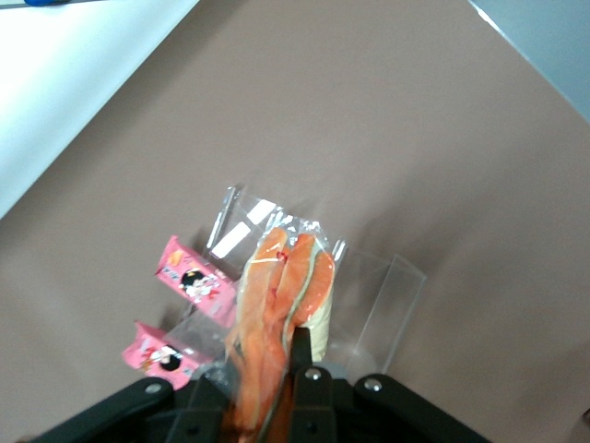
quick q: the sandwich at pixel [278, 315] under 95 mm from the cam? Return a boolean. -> false
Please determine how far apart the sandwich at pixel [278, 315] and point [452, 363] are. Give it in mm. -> 414 mm
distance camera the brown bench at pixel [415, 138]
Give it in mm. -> 459 mm
